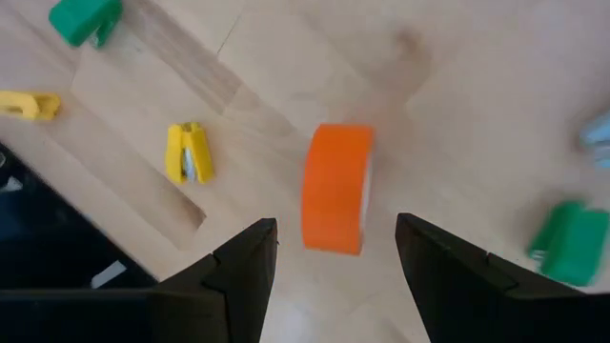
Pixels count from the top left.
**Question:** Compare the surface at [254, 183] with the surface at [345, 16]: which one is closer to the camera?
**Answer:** the surface at [345, 16]

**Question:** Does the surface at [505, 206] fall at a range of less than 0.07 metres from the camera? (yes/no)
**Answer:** no

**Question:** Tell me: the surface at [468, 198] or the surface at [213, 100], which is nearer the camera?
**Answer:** the surface at [468, 198]

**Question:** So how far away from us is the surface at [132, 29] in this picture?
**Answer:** 0.192 metres

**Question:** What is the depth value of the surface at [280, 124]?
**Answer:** 0.184 metres

